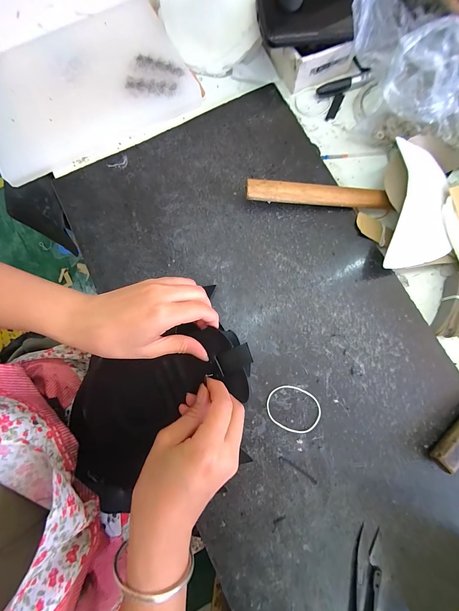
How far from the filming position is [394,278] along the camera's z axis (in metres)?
0.327

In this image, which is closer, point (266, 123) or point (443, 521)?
point (443, 521)

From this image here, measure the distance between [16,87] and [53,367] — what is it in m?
0.398

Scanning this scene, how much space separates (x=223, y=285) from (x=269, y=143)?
0.211m

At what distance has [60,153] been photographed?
374mm

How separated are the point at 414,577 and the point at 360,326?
0.258 m

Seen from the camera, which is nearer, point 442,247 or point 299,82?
point 442,247

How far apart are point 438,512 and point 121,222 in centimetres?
49.6

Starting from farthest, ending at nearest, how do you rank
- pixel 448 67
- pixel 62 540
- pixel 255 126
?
pixel 255 126, pixel 448 67, pixel 62 540

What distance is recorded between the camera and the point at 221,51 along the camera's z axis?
374 millimetres

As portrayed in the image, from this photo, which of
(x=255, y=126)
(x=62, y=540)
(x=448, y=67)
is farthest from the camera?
(x=255, y=126)

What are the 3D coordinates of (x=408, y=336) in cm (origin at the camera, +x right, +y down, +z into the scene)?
(21.4, 3.7, 31.1)

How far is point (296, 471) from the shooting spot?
0.949ft

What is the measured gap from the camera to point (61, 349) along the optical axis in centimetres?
35.1

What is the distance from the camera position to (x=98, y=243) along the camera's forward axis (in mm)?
339

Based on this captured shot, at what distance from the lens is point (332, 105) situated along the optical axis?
380mm

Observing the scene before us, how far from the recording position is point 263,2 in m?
0.339

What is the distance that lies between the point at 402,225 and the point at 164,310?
0.291 meters

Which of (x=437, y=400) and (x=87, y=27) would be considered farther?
(x=87, y=27)

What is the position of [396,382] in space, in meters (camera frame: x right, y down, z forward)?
(0.194, 0.090, 0.303)

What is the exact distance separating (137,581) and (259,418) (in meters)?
0.165

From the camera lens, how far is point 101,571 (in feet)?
0.889

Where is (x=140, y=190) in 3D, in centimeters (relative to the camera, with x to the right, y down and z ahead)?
(-12.0, -15.5, 35.3)
